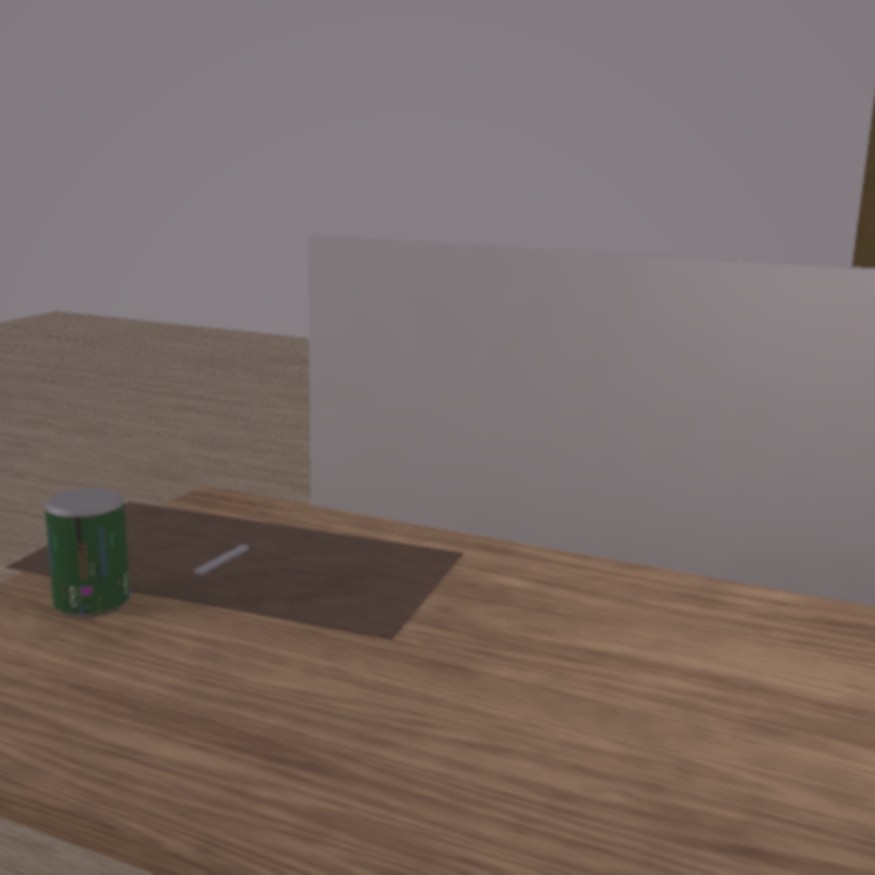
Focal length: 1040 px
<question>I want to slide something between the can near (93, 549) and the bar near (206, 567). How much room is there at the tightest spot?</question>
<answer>around 7.7 centimetres</answer>
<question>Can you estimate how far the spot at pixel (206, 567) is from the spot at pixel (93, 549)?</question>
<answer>around 15.5 centimetres</answer>
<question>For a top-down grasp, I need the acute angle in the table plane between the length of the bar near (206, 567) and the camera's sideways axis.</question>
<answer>around 63 degrees</answer>
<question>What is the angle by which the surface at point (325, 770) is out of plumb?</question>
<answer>around 90 degrees</answer>
